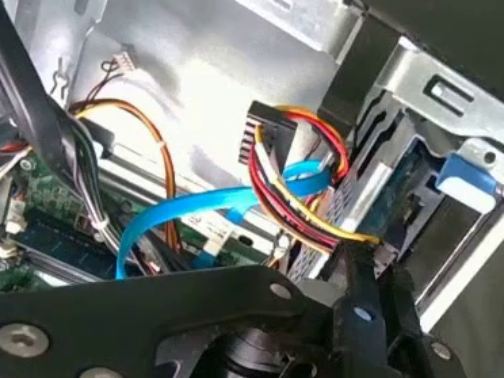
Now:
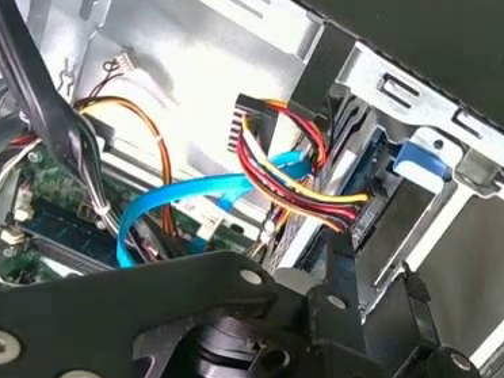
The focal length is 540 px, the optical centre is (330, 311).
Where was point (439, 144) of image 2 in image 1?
[490, 157]
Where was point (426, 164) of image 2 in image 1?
[473, 180]
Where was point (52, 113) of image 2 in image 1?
[42, 118]
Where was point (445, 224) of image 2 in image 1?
[491, 247]
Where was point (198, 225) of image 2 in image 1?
[205, 239]
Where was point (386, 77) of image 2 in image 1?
[435, 80]
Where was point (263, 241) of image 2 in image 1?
[276, 257]
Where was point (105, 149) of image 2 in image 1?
[103, 156]
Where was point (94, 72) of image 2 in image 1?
[91, 73]
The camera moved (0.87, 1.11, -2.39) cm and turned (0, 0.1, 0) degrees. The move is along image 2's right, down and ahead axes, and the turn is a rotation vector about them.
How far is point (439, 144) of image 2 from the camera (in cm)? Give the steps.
Match in image 1: (490, 157)
Lens distortion: small
Without the rotation = (490, 157) rotated by (0, -0.1, 0) degrees = (489, 157)
Parallax in x = 489 - 439 = 50 px
Pixels from centre = 489 - 330 = 159 px
Depth = (focal length * move right - pixels from centre * move ahead) / parallax = (540 * 0.87 - 159 * (-2.39)) / 50 = (469.8 - (-380.01)) / 50 = 849.81 / 50 = 17.0 cm
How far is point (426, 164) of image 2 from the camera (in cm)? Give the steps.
Match in image 1: (473, 180)
Lens distortion: small
Without the rotation = (473, 180) rotated by (0, -0.1, 0) degrees = (472, 180)
Parallax in x = 472 - 426 = 46 px
Pixels from centre = 472 - 330 = 142 px
Depth = (focal length * move right - pixels from centre * move ahead) / parallax = (540 * 0.87 - 142 * (-2.39)) / 46 = (469.8 - (-339.38)) / 46 = 809.18 / 46 = 17.6 cm
